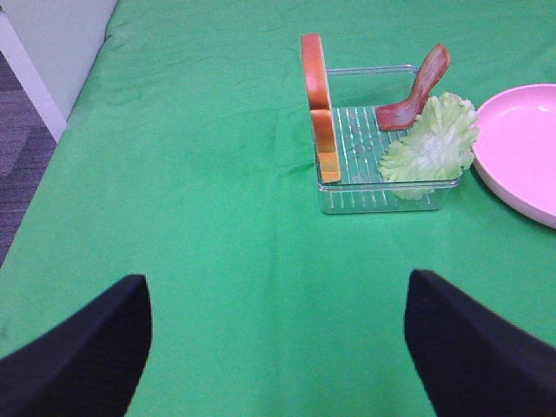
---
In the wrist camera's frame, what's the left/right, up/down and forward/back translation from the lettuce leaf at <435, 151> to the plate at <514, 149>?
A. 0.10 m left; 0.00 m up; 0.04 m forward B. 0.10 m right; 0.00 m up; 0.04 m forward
B.
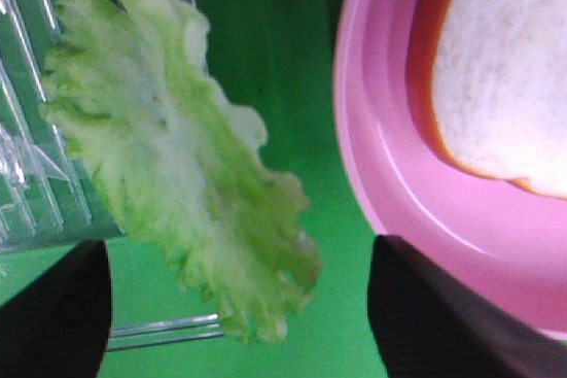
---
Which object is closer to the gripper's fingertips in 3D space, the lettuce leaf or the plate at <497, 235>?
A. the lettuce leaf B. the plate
A.
